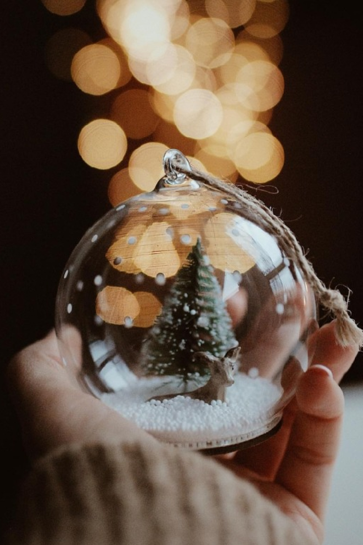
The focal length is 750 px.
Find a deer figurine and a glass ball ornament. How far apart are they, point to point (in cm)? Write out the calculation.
Deer figurine: at (216, 379), depth ≈ 22.3 cm
Glass ball ornament: at (186, 315), depth ≈ 22.9 cm
Offset in the image plane ≈ 2.0 cm
Depth offset = 22.9 - 22.3 = 0.6 cm
Total distance = sqrt(offset in the image plane^2 + depth offset^2) = sqrt(2.0^2 + 0.6^2) = 2.1 cm
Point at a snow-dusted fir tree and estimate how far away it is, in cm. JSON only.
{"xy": [188, 321], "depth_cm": 22.9}
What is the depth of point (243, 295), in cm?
22.2
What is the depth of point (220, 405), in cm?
22.2
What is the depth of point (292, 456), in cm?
25.4
